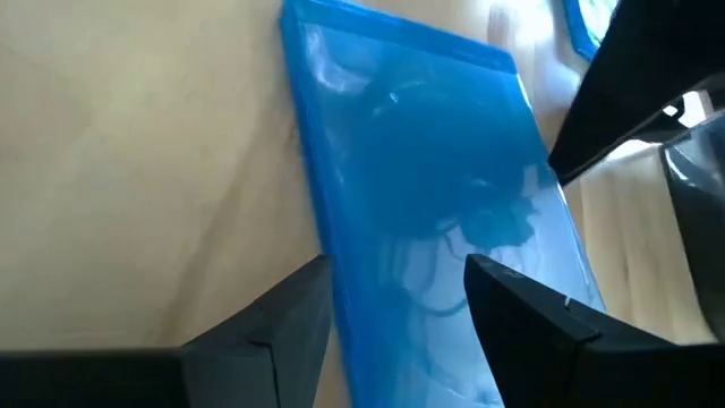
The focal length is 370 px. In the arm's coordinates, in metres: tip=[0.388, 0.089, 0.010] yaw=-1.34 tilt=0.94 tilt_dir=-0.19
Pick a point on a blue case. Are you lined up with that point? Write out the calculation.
Blue case: pixel (434, 186)
Spot straight below the gripper: (373, 282)
Offset right in the image ≈ 0.027 m
Offset up in the image ≈ 0.043 m
Image right, in the arm's axes = (cos(yaw), sin(yaw)) = (cos(-1.34), sin(-1.34)) = (0.229, -0.973)
Image up, in the arm's axes = (-sin(yaw), cos(yaw)) = (0.973, 0.229)
Move = offset right × image right + offset up × image up = 0.027 × (0.229, -0.973) + 0.043 × (0.973, 0.229) = (0.048, -0.016) m
New position = tip + move = (0.388, 0.089) + (0.048, -0.016) = (0.436, 0.073) m
Distance to move = √(0.048² + (-0.016)²) = 0.051 m
Lined up (within 0.02 m)? 0.051 ≥ 0.02, so no
